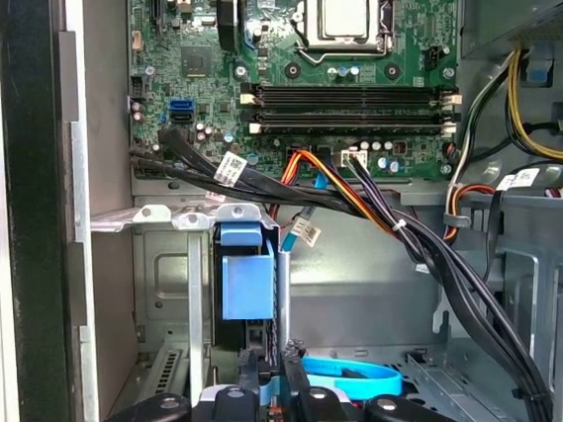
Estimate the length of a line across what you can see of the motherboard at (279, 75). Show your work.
Real span ≈ 24.3 cm
Endpoints: (130, 75), (455, 75)
Apparent span = 455 − 130 = 325 px
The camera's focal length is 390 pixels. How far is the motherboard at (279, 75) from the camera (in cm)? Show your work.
Depth = focal length × real span ÷ apparent span = 390 × 24.3 ÷ 325 = 29.2 cm
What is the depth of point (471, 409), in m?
0.247
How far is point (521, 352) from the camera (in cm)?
19.9
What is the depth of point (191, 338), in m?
0.163
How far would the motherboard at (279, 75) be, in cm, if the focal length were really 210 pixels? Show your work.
Depth = focal length × real span ÷ apparent span = 210 × 24.3 ÷ 325 = 15.7 cm
